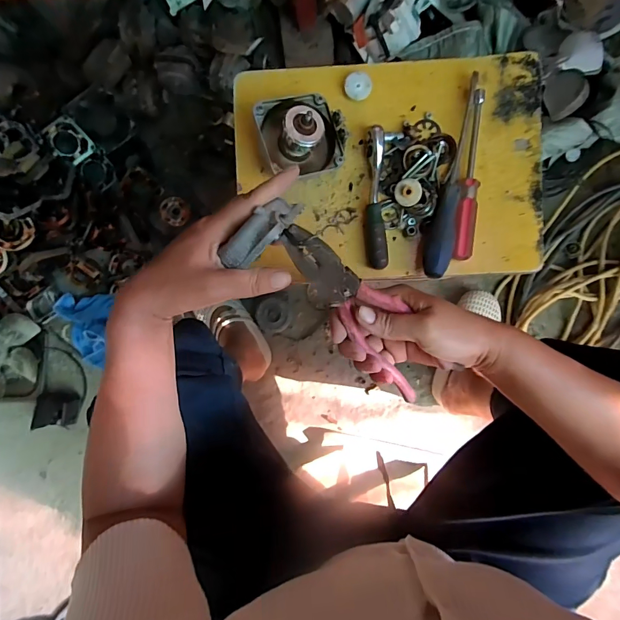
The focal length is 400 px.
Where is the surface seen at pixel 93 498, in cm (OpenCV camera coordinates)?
(-18.4, 16.1, 34.7)

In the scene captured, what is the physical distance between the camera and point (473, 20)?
806 millimetres

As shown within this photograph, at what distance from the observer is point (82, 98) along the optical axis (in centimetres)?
81.1

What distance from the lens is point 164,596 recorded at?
0.958 feet

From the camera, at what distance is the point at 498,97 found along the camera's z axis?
1.420 feet

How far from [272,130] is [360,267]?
0.565ft

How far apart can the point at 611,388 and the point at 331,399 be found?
1.956 feet

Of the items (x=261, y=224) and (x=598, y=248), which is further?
(x=598, y=248)

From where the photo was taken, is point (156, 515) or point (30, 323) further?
point (30, 323)

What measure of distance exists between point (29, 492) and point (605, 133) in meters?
1.43

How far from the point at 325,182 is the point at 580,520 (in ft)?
1.41

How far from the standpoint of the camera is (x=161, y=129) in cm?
88.9

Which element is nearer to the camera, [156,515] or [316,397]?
[156,515]

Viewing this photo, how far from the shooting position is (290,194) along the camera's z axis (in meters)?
0.45

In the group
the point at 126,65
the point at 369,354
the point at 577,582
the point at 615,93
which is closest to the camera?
the point at 369,354

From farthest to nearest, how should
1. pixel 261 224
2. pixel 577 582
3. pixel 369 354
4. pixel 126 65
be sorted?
pixel 126 65 → pixel 577 582 → pixel 369 354 → pixel 261 224

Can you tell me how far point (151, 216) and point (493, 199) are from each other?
28.13 inches

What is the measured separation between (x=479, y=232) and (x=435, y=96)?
0.16 m

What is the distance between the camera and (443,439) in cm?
86.9

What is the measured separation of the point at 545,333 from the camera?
870 mm

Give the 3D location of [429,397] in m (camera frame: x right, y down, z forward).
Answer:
(0.252, 0.185, 0.849)

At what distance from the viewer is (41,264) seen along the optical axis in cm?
82.2

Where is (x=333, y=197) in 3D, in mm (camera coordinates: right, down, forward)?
(26, -126, 449)
